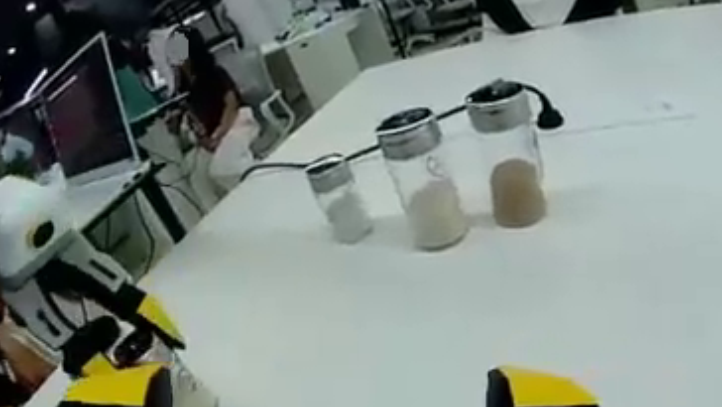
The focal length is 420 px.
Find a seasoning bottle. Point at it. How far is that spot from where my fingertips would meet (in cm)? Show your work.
Where the fingertips would meet: at (362, 356), depth ≈ 12.8 cm
Seasoning bottle: at (409, 135), depth ≈ 33.0 cm
Forward = object depth − fingertip depth = 33.0 − 12.8 = 20.2 cm
Right of the fingertips ≈ 5.5 cm
Down from the fingertips ≈ -9.5 cm
Total distance = √(forward² + right² + down²) = √(20.2² + 5.5² + (-9.5)²) = 23.0 cm
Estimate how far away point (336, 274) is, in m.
0.409
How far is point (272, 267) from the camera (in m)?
0.468
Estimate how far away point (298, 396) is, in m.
0.288
